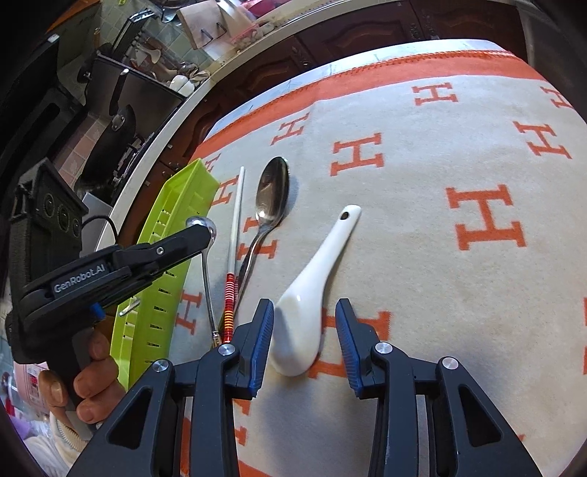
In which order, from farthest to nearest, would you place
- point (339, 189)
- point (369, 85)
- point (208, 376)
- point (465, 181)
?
point (369, 85) → point (339, 189) → point (465, 181) → point (208, 376)

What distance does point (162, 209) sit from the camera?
0.313m

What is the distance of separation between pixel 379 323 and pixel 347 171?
120mm

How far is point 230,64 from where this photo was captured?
1.830 feet

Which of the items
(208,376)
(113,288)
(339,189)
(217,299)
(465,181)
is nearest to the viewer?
(208,376)

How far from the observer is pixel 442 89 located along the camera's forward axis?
6.21 inches

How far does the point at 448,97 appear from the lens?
150mm

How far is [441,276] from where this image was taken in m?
0.108

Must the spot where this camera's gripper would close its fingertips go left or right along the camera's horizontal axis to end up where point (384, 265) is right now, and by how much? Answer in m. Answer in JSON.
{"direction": "right", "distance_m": 0.047}

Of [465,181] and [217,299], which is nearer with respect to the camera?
[465,181]

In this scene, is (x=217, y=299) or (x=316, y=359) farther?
(x=217, y=299)

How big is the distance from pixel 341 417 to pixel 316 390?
2.3 cm

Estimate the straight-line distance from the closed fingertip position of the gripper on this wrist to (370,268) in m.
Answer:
0.047

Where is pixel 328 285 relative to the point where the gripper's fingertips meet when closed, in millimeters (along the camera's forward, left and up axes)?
(14, -15, 15)

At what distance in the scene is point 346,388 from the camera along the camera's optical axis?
0.109 meters

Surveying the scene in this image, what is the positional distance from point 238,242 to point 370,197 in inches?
5.02

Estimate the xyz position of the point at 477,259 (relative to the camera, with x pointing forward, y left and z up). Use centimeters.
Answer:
(9.9, -9.7, -0.5)

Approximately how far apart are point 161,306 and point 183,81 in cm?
88.8

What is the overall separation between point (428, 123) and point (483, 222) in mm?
105

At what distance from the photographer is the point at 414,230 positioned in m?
0.127

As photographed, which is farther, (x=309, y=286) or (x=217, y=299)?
(x=217, y=299)

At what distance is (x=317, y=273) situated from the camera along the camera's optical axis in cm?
13.5

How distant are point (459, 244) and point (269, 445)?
17.6 cm

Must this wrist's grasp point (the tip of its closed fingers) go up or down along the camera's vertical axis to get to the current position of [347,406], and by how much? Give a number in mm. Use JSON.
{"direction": "down", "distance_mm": 49}

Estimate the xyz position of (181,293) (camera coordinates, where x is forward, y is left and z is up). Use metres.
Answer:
(0.233, 0.141, -0.049)

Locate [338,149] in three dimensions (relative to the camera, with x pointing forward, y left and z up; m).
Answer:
(0.192, -0.032, 0.094)

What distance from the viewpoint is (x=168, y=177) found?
524mm
